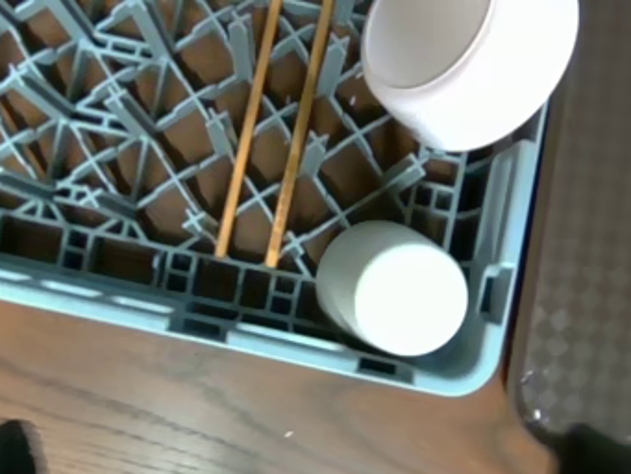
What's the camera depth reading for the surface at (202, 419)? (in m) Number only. 0.388
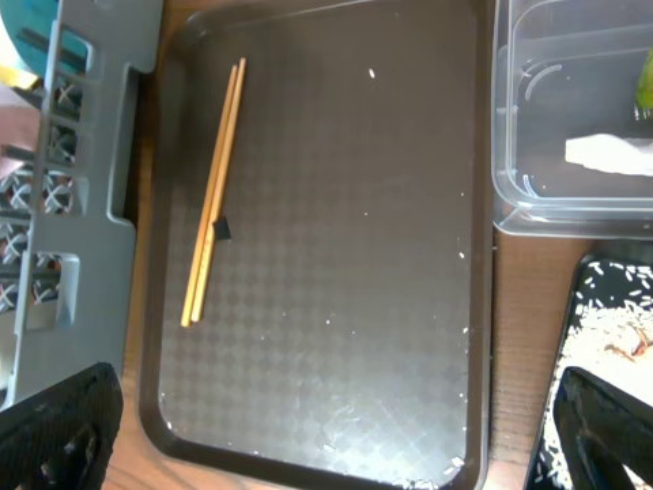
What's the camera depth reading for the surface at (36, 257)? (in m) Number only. 0.358
